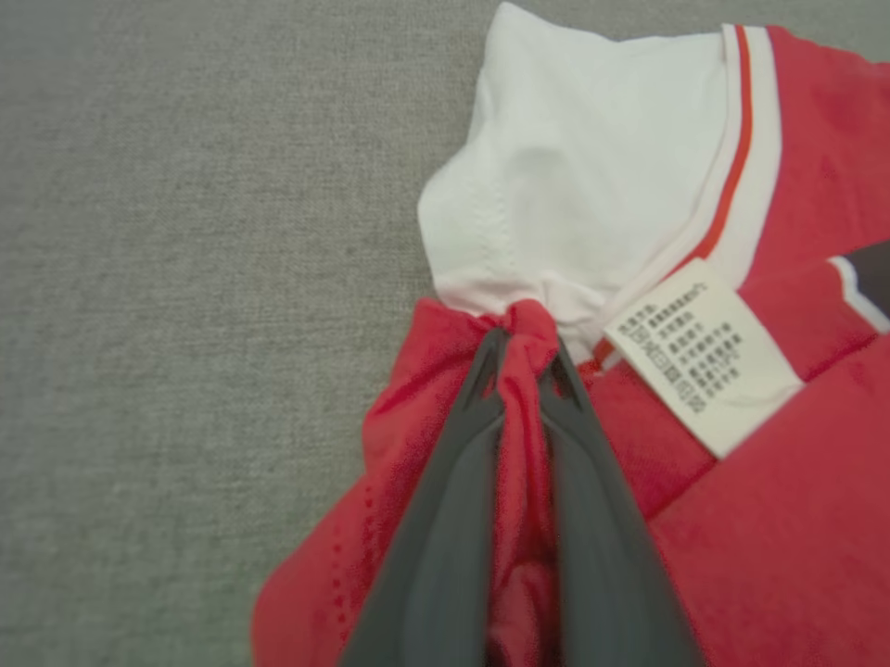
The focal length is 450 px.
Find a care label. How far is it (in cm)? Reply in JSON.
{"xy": [692, 339], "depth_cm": 8.9}
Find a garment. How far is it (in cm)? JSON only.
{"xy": [733, 146], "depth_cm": 13.3}
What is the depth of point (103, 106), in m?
0.133
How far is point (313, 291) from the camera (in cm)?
10.6
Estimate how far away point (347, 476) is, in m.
0.088
